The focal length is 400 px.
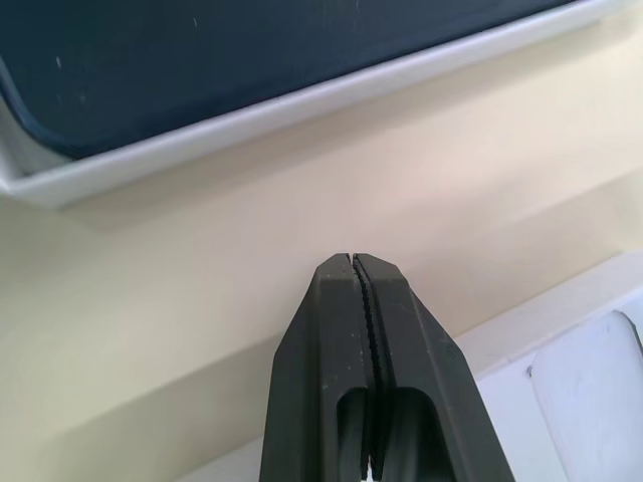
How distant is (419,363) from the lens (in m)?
0.062

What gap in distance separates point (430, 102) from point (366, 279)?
0.197 ft

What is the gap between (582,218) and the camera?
0.120 m

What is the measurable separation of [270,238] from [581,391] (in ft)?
0.334

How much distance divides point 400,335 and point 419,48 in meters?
0.067

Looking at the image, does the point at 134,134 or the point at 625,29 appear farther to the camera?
the point at 625,29

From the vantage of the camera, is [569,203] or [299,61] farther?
[569,203]

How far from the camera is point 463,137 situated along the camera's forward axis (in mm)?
115

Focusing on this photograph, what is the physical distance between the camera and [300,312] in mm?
77

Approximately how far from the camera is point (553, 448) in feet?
0.374

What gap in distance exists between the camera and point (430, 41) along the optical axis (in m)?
0.093

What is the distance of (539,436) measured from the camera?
0.367 feet

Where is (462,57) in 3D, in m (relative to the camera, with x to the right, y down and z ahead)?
(0.039, -0.049, 0.105)

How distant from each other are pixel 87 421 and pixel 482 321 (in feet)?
0.338

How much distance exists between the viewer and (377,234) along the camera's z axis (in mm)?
106

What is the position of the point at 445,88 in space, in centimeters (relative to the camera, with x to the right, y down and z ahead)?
(3.7, -4.4, 11.4)

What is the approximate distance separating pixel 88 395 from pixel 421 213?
94 millimetres

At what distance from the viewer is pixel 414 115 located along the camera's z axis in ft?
0.356

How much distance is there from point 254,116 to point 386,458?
7.1 centimetres

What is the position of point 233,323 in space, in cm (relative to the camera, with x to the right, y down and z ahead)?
(-2.0, 2.0, 9.7)
